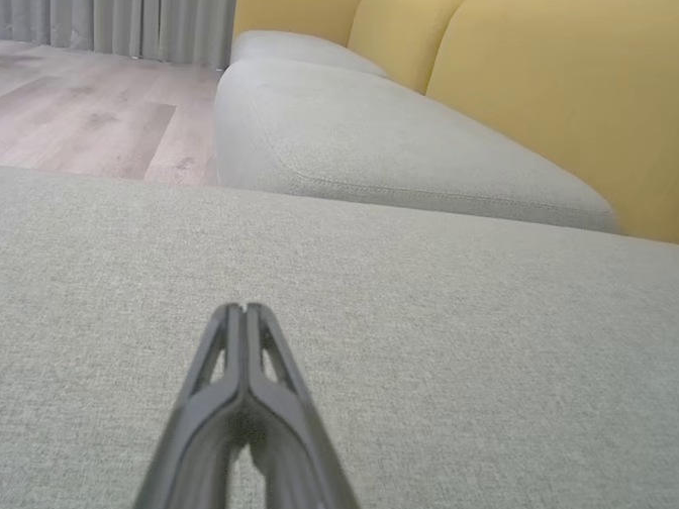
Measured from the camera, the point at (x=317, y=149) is 715mm away.
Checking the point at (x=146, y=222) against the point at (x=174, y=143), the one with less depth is the point at (x=146, y=222).
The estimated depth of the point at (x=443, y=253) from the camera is 383mm.
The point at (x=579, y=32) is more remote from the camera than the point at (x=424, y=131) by 186mm.
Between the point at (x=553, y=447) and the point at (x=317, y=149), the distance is 551mm.
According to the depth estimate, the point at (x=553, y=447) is 232mm from the camera.
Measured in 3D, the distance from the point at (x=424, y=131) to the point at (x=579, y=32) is 428mm.
